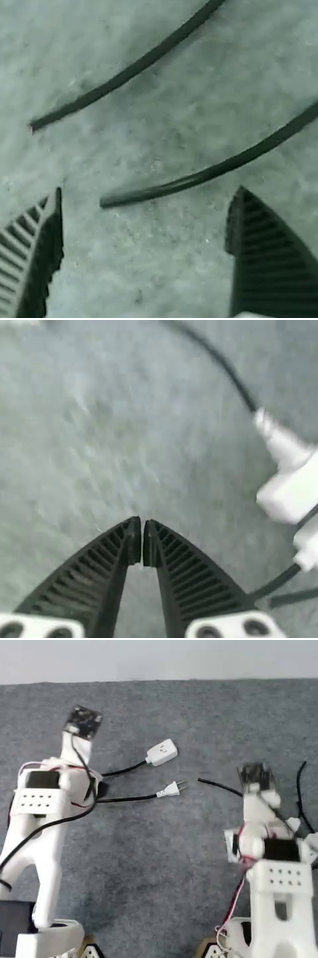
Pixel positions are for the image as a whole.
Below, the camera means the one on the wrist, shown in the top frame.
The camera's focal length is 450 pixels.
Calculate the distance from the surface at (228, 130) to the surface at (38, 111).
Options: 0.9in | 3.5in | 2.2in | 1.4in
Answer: 3.5in
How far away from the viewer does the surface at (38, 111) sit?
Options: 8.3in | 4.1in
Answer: 8.3in
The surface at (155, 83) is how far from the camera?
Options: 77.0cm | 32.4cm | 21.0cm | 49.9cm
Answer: 21.0cm
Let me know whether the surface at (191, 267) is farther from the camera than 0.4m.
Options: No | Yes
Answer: No
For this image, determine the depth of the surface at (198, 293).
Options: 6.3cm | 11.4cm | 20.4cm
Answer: 20.4cm
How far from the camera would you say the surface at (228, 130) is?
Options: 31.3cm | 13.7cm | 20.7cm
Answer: 20.7cm
